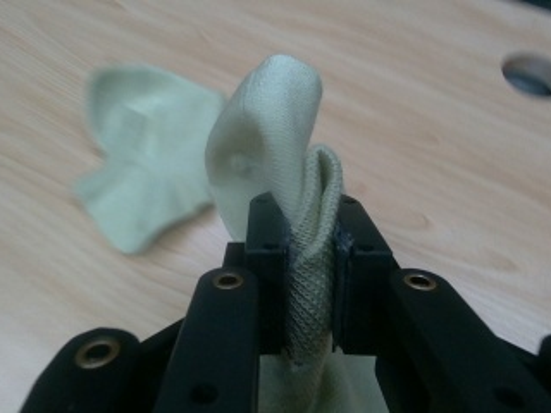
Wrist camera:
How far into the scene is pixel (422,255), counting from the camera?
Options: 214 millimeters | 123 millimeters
214 millimeters
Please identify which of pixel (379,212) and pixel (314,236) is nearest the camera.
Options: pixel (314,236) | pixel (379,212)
pixel (314,236)
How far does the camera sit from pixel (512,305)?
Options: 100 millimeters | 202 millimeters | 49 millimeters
202 millimeters
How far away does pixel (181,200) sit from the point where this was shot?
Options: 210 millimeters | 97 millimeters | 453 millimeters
210 millimeters
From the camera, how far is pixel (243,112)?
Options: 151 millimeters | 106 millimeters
106 millimeters
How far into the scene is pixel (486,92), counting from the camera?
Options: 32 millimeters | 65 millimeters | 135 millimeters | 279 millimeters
279 millimeters
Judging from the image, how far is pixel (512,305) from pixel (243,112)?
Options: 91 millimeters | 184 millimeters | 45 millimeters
184 millimeters
